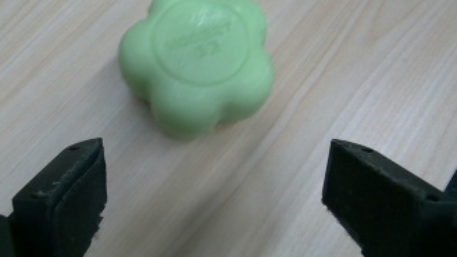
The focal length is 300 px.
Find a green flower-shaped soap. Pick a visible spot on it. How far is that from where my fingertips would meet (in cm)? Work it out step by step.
Where the fingertips would meet: at (216, 154), depth ≈ 11.2 cm
Green flower-shaped soap: at (196, 64), depth ≈ 11.3 cm
Ahead = object depth - fingertip depth = 11.3 - 11.2 = 0.1 cm
Right of the fingertips ≈ -0.7 cm
Down from the fingertips ≈ -3.4 cm
Total distance = √(ahead² + right² + down²) = √(0.1² + (-0.7)² + (-3.4)²) = 3.5 cm
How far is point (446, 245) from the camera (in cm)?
6.2
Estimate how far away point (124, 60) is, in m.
0.118
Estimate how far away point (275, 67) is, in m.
0.153
